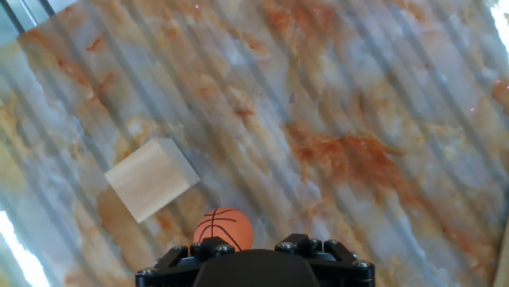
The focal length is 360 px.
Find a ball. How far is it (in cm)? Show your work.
Position in the image: (225, 223)
Edges: (200, 221), (252, 233)
Apparent span = √((252 − 200)² + (233 − 221)²) = 53 px
Physical span ≈ 5.5 cm
Depth = focal length × physical span / apparent span = 360 × 5.5 / 53 = 37.4 cm
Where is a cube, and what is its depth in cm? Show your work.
Position in the image: (151, 178)
Edges: (121, 199), (182, 155)
Apparent span = √((182 − 121)² + (199 − 155)²) = 75 px
Physical span ≈ 7.5 cm
Depth = focal length × physical span / apparent span = 360 × 7.5 / 75 = 36.0 cm
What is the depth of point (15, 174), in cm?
41.3
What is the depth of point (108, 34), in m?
0.406
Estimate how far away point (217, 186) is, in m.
0.405
